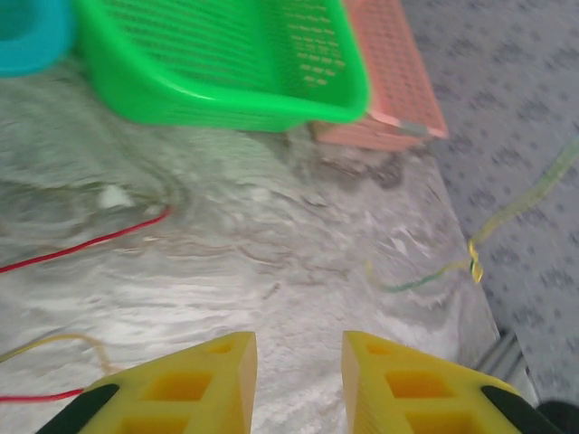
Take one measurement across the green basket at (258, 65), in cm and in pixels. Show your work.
Real span ≈ 24.4 cm
Edges: (87, 65), (363, 65)
Apparent span = 363 - 87 = 276 px
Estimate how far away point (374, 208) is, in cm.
47.2
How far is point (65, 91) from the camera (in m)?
0.25
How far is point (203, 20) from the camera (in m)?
0.36
